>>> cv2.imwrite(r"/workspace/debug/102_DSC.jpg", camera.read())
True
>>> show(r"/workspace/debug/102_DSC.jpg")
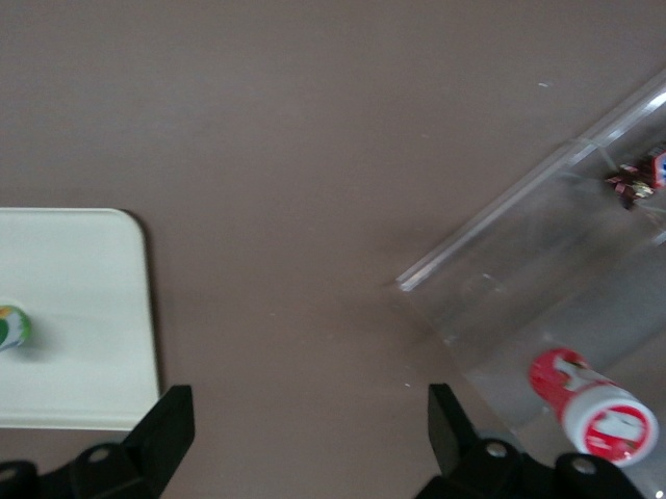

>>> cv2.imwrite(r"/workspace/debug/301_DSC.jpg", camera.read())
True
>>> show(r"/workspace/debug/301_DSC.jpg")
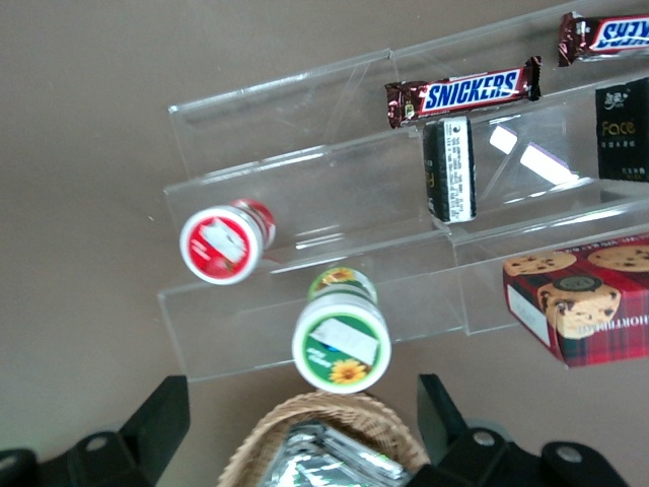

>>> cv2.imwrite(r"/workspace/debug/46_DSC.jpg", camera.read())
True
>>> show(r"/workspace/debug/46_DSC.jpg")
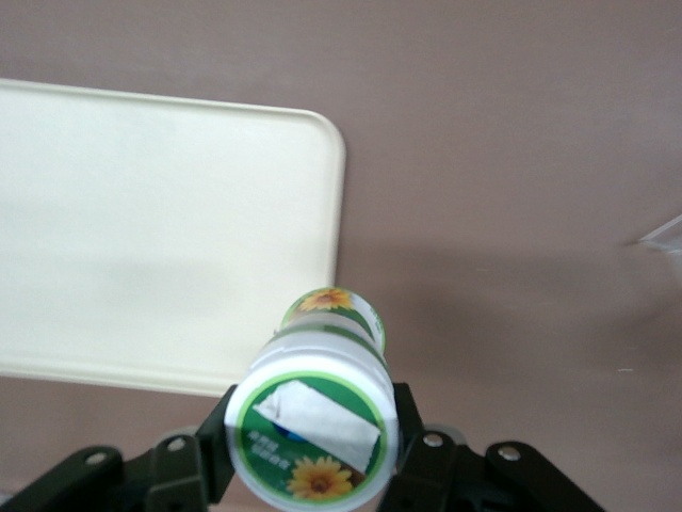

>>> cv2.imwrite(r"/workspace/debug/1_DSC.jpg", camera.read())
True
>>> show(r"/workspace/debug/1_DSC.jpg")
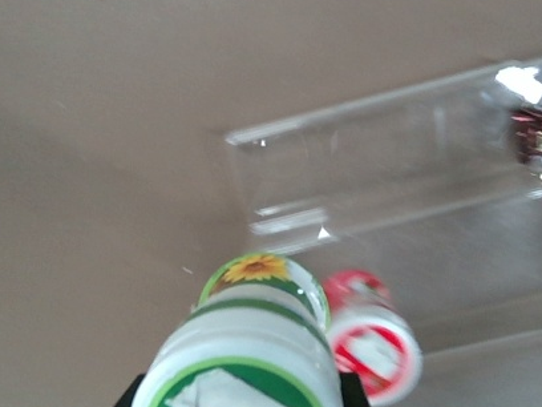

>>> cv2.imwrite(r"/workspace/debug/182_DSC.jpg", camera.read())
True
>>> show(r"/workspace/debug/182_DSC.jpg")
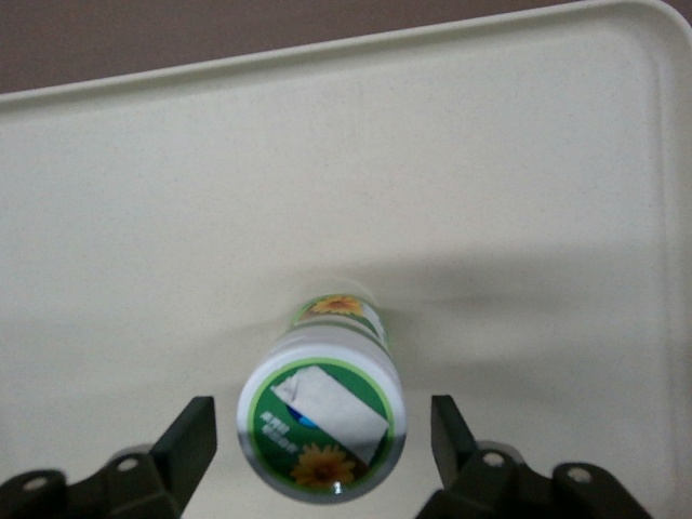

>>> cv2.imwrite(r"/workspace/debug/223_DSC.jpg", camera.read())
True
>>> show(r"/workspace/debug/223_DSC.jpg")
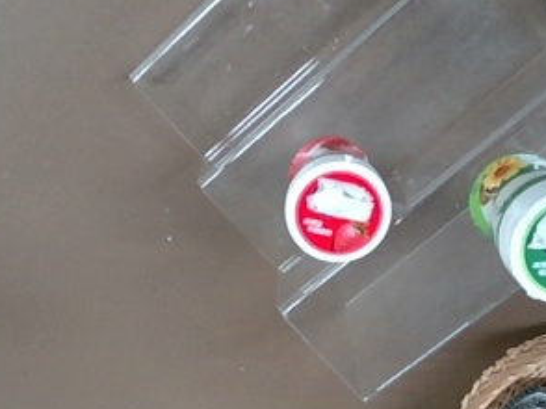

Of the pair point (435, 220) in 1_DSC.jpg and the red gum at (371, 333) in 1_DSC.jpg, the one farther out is point (435, 220) in 1_DSC.jpg.
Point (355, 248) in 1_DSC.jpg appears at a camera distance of 44.1 centimetres.
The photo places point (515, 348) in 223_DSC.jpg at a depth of 56.4 centimetres.
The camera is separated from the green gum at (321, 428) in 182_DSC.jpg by 13.1 centimetres.
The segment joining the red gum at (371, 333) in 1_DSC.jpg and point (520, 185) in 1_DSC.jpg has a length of 23.0 centimetres.
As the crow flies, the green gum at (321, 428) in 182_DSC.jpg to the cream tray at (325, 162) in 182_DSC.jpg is 12.4 centimetres.
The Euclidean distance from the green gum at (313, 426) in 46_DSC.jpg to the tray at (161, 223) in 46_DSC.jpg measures 30.0 centimetres.
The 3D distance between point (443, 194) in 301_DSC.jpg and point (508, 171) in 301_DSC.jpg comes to 16.9 centimetres.
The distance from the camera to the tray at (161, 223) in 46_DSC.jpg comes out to 36.3 centimetres.
